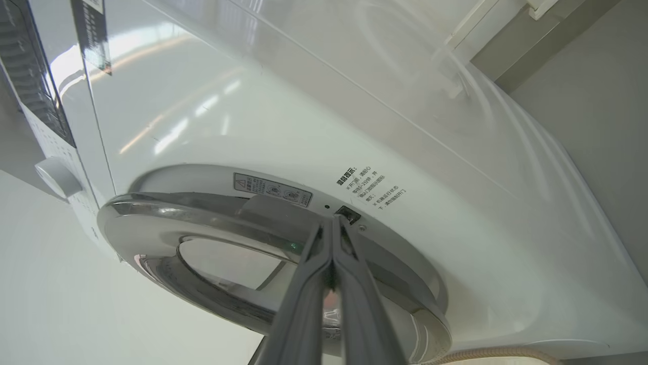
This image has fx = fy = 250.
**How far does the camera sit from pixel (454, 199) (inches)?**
around 6.4 in

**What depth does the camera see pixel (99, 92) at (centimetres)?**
around 19.1 cm

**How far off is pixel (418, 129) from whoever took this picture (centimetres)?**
around 17.2 cm

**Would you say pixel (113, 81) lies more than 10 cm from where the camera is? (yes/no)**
yes

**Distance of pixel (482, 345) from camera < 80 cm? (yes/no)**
yes

